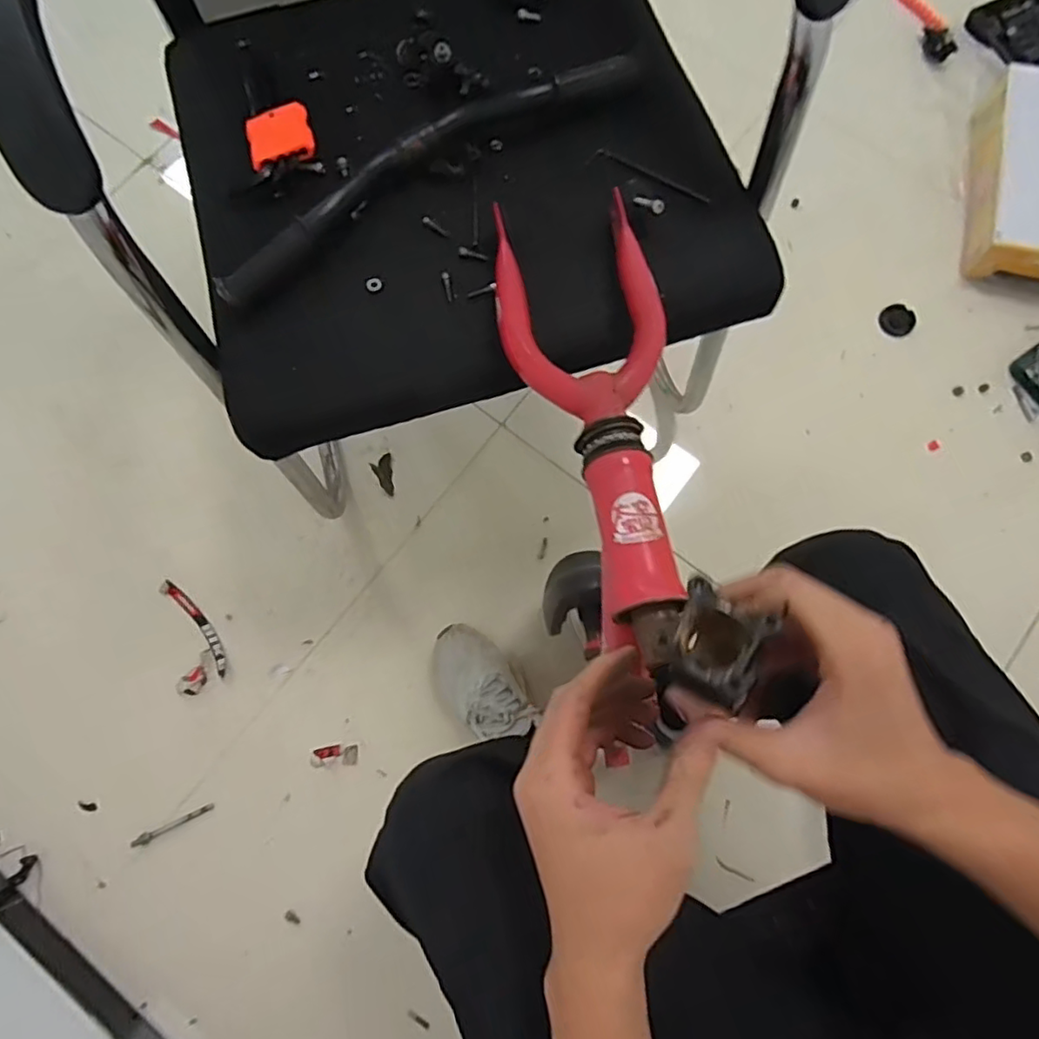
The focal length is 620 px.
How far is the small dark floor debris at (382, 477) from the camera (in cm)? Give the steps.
Opposite edges: (387, 452), (391, 497)
Physical span ≈ 7.1 cm
Span in the image = √((391 - 387)² + (497 - 452)²) = 45 px
Depth = focal length · physical span / span in the image = 620 · 7.1 / 45 = 97.8 cm
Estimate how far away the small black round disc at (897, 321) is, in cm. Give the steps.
Opposite edges: (877, 320), (917, 320)
Physical span ≈ 6.4 cm
Span in the image = 917 - 877 = 40 px
Depth = focal length · physical span / span in the image = 620 · 6.4 / 40 = 99.2 cm
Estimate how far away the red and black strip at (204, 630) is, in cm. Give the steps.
Opposite edges: (167, 579), (227, 670)
Physical span ≈ 16.0 cm
Span in the image = √((227 - 167)² + (670 - 579)²) = 109 px
Depth = focal length · physical span / span in the image = 620 · 16.0 / 109 = 91.0 cm
